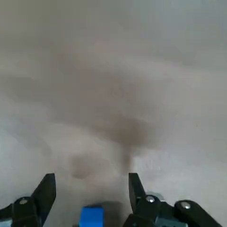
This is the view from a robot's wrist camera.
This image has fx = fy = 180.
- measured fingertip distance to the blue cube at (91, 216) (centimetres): 3.2
